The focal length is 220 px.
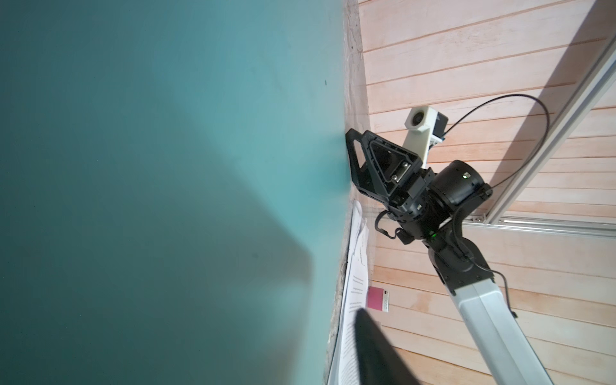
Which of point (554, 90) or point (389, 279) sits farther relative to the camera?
point (389, 279)

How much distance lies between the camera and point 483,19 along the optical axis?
1.181ft

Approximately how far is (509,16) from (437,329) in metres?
0.770

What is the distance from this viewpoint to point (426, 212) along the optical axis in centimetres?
32.6

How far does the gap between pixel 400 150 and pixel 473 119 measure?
0.379 metres

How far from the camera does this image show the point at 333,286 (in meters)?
0.284

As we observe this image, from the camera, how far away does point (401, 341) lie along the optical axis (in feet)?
2.359

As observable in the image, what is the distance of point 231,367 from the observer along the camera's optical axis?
69mm

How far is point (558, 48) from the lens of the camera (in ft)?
1.215

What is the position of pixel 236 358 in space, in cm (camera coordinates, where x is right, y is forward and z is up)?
(-2.2, 7.3, -5.1)

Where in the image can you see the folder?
(353, 289)

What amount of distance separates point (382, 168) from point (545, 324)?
79.5 centimetres

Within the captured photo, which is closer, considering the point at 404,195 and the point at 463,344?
the point at 404,195

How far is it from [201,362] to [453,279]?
13.29 inches

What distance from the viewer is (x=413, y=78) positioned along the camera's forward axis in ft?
1.503

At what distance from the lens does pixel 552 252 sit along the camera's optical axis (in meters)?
0.698

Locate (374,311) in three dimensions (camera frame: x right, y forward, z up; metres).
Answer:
(0.266, 0.783, -0.381)

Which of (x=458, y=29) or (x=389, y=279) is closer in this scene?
(x=458, y=29)
